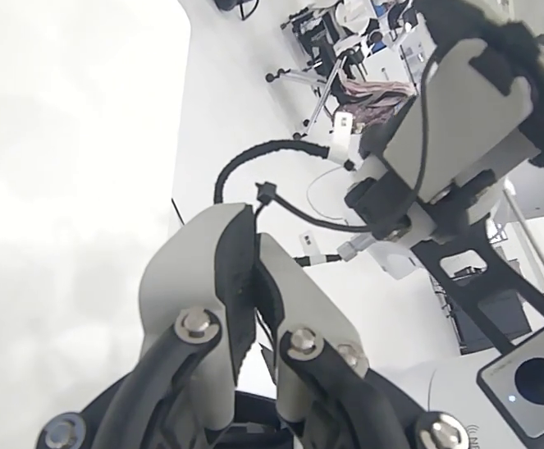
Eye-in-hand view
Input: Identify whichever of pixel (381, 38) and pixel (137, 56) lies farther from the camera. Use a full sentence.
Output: Comparing pixel (381, 38) with pixel (137, 56), the object at greater depth is pixel (381, 38).
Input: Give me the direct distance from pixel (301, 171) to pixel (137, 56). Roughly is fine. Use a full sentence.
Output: Pixel (137, 56) lies at a distance from pixel (301, 171) of about 2627mm.
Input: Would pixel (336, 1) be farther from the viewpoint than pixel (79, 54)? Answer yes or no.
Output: yes
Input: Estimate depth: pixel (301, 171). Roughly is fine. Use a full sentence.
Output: Along the camera's viewing axis, pixel (301, 171) is 3016mm out.
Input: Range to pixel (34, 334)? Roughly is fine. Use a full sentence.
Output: The camera sees pixel (34, 334) at a depth of 225mm.
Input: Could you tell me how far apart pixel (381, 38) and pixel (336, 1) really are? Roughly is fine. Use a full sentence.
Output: Measured point to point, pixel (381, 38) and pixel (336, 1) are 625mm apart.
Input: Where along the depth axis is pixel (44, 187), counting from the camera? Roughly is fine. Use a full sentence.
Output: The estimated depth of pixel (44, 187) from the camera is 268mm.
